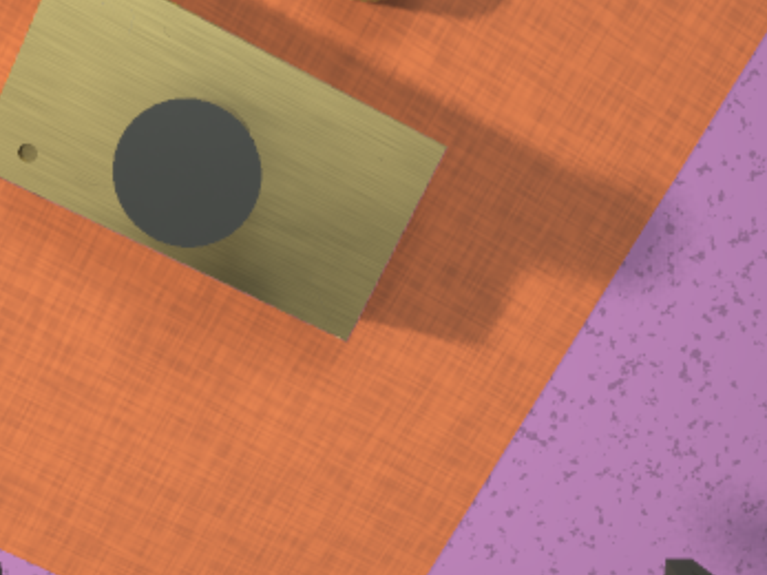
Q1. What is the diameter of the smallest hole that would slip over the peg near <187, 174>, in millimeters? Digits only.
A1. 28

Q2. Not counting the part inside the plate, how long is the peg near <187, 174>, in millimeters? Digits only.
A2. 58

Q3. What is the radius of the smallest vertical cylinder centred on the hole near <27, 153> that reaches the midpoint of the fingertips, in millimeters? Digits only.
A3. 90

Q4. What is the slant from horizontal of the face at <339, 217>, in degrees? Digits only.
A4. 0

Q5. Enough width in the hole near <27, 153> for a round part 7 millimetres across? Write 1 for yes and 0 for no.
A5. 0

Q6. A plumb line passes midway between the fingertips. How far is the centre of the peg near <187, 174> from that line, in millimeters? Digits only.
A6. 66

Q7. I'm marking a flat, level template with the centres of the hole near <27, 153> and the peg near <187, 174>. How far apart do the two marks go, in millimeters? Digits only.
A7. 41

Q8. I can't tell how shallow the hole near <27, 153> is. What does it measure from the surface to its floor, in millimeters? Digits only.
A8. 5

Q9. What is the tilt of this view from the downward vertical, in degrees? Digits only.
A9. 14

